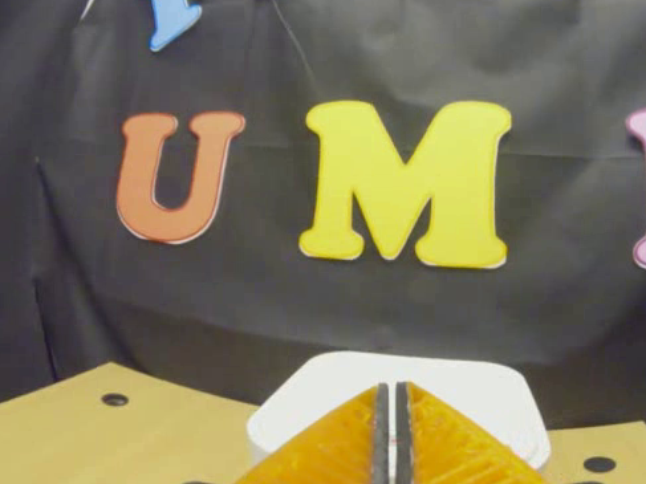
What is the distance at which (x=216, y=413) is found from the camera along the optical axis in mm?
766

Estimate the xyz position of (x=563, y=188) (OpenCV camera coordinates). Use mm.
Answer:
(383, -91, 599)

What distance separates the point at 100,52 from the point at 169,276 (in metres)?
0.692

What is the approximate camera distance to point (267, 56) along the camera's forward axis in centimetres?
77.5

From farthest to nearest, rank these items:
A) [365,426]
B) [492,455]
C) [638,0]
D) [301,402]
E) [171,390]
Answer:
[171,390] > [638,0] > [301,402] > [365,426] > [492,455]

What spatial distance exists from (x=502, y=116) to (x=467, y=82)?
0.303 feet

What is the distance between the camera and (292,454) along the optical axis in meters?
0.107

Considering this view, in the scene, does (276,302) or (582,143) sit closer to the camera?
(582,143)

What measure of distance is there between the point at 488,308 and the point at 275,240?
1.300 ft

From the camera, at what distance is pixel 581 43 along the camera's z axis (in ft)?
1.865

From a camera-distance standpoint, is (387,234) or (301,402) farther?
(387,234)

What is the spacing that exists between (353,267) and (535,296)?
0.311 m

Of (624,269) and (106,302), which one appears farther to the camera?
(106,302)

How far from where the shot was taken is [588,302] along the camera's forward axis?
0.581 m

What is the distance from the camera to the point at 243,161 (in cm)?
79.2

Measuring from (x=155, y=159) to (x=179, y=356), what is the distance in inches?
18.81

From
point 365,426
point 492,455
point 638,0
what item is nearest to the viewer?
point 492,455

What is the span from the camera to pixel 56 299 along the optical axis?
95.0cm

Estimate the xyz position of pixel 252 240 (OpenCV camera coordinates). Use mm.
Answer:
(-132, -1, 787)

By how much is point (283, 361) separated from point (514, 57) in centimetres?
75.8

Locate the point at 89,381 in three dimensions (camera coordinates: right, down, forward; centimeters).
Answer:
(-54.5, 36.7, 81.4)

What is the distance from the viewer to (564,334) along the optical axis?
60.0 cm

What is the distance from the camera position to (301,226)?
75.6cm
